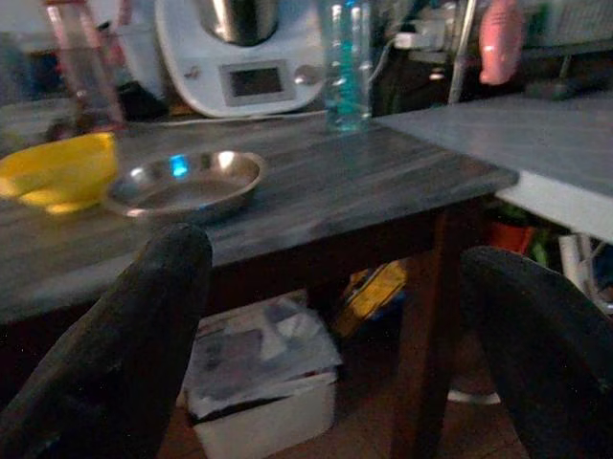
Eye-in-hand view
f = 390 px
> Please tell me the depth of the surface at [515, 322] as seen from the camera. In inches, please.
3.0 inches.
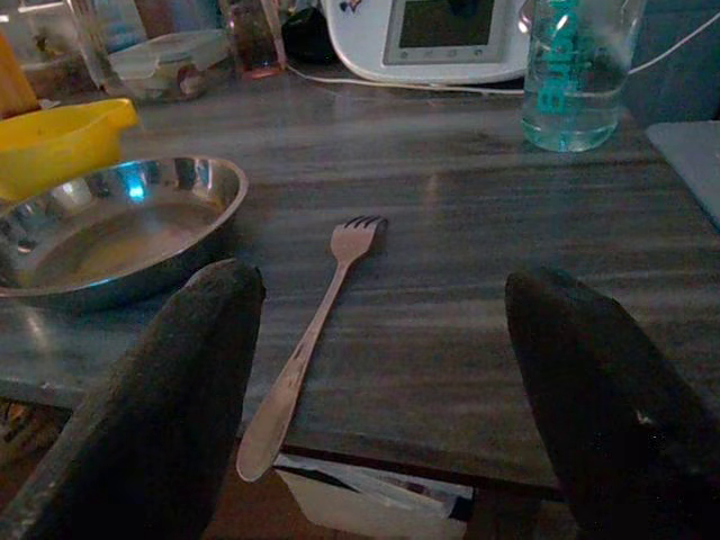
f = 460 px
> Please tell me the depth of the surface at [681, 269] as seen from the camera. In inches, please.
8.2 inches.
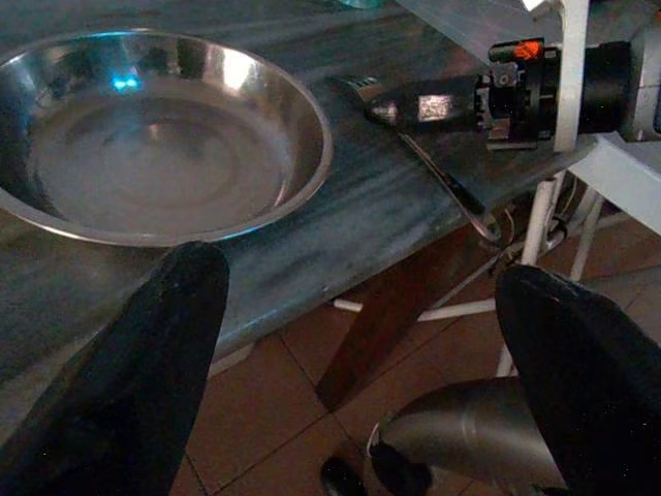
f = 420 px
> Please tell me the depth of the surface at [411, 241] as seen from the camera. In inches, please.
8.7 inches.
